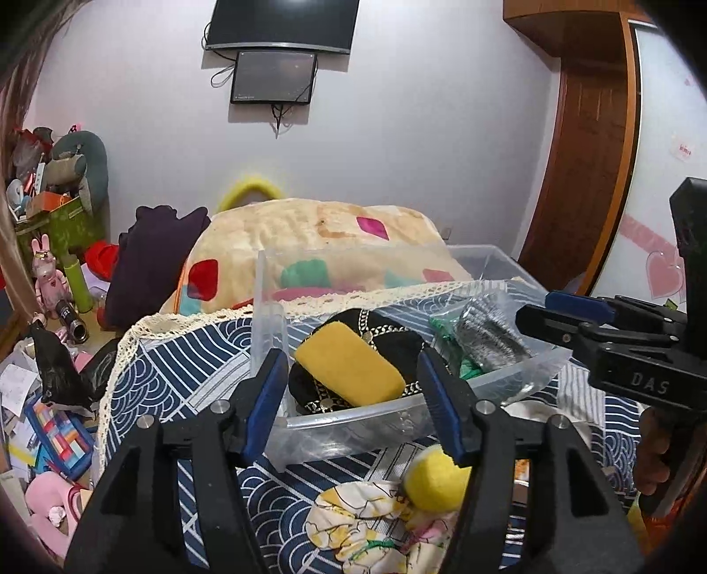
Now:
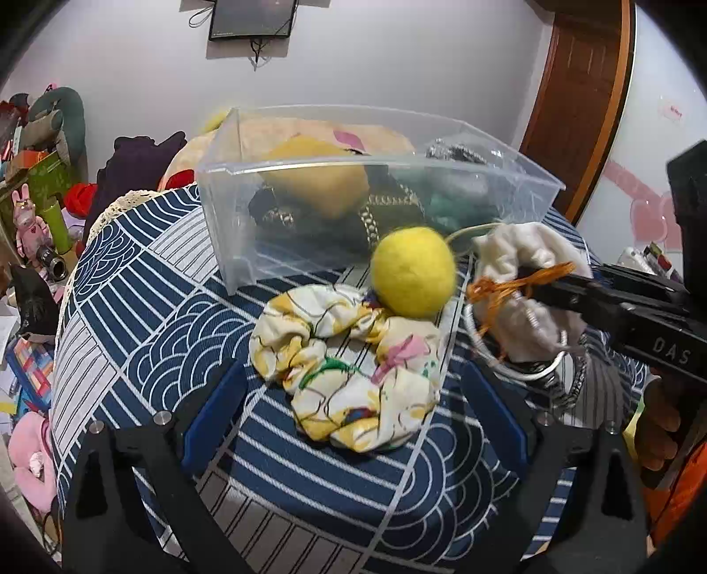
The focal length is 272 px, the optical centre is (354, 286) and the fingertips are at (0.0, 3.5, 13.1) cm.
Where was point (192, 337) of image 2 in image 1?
[251, 508]
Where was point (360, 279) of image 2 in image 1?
[392, 459]
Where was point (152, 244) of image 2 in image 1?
[192, 399]
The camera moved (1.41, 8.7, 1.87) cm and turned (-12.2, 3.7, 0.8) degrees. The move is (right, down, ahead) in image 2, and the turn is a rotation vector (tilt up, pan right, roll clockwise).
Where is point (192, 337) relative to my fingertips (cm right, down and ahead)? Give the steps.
In image 1: (251, 508)
Lens distortion: too large to triangulate
Depth ≈ 12.3 cm
Right of the camera ≈ -8.5 cm
Down from the camera ≈ 2.7 cm
Offset = (right, down, depth) - fingertips = (-8.5, 2.7, 12.3) - (0.0, 3.5, 13.1) = (-8.5, -0.8, -0.8) cm
Is that point where the fingertips would close? no
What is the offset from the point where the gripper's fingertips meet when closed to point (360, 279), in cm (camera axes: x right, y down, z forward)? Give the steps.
In image 1: (392, 459)
Lens distortion: too large to triangulate
Depth ≈ 16.3 cm
Right of the camera = (x - centre x) · depth / focal length = (360 - 354) · 16.3 / 272 = 0.4 cm
Down from the camera = (y - centre y) · depth / focal length = (279 - 286) · 16.3 / 272 = -0.4 cm
Offset = (right, down, depth) - fingertips = (0.4, -0.4, 16.3) - (0.0, 3.5, 13.1) = (0.4, -3.9, 3.2) cm
Is that point where the fingertips would close? no
